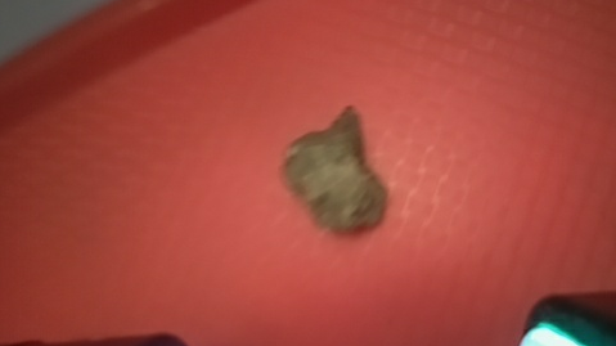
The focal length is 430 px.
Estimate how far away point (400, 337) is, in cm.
14.9
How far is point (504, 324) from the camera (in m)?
0.148
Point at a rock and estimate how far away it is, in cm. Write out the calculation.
Position in the image: (336, 174)
Edges: (315, 131), (353, 231)
Size in the image = √((353 − 315)² + (231 − 131)²) = 107 px
Real size ≈ 3.3 cm
Depth = focal length × real size ÷ size in the image = 430 × 3.3 ÷ 107 = 13.3 cm
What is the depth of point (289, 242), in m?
0.154
